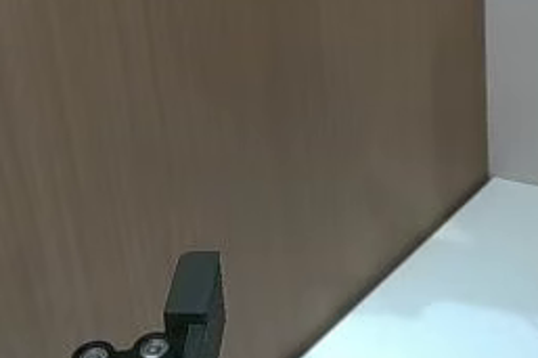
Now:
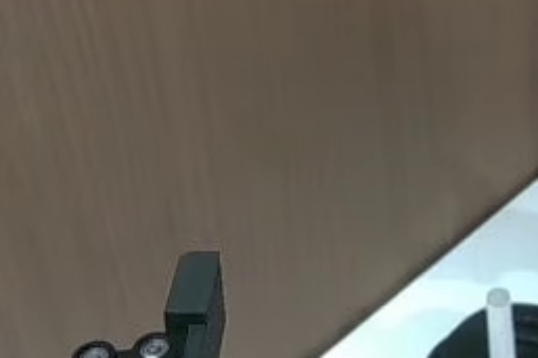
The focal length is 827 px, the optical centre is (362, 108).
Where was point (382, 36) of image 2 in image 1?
[277, 77]
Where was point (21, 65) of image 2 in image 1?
out of view
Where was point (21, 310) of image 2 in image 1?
out of view
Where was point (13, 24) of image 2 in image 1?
out of view
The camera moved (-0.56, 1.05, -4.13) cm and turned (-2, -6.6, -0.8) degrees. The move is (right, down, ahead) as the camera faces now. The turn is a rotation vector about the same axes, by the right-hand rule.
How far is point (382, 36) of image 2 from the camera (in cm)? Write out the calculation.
In image 1: (277, 77)
Lens distortion: small
With the camera's turn undone = (277, 77) rotated by (2, 6.6, 0.8) degrees = (373, 48)
Shift in y = 48 - 36 = 12 px
Pixels from centre = 48 - 108 = -60 px
Depth = (focal length * move down - pixels from centre * move ahead) / shift = (827 * 1.05 - (-60) * (-4.13)) / 12 = (868.35 - 247.8) / 12 = 620.55 / 12 = 51.7 cm
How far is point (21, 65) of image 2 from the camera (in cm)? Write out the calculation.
In image 1: out of view, so can't triangulate
Depth by eye: about 34.0 cm
